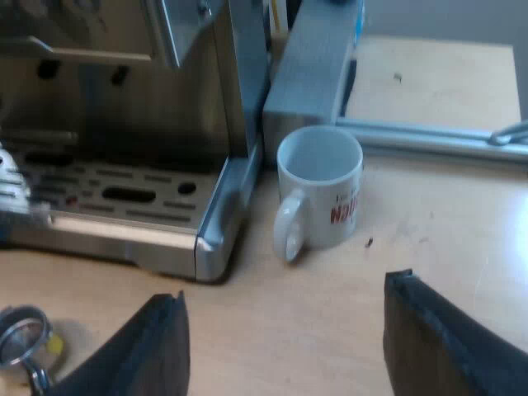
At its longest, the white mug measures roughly 0.124 m.
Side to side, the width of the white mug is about 0.074 m.
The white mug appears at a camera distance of 0.521 m.
